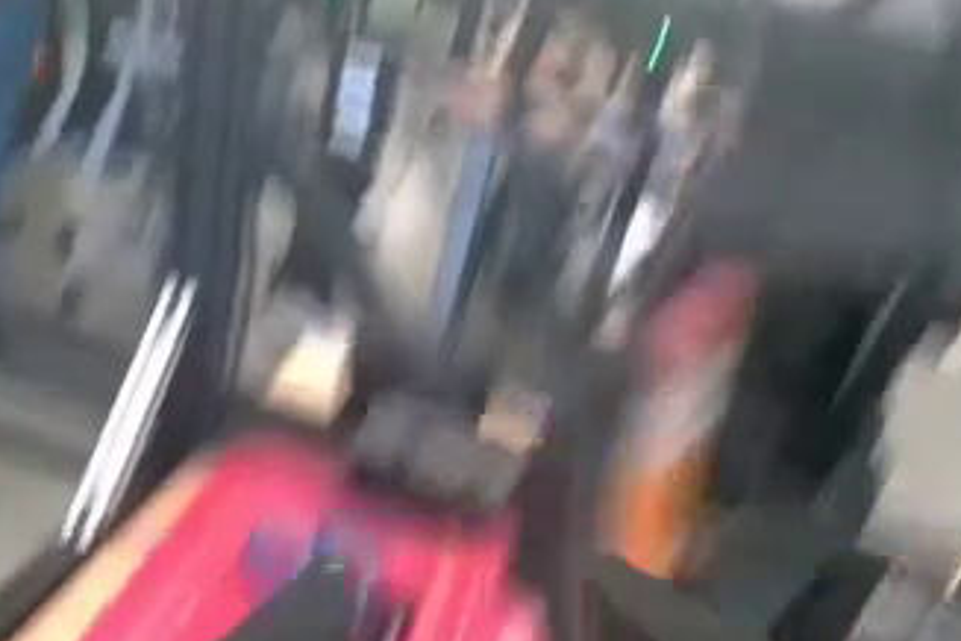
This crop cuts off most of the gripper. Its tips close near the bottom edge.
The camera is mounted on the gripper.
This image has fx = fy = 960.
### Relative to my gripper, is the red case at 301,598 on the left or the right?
left

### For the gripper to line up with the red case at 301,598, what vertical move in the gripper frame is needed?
up: 0.01 m

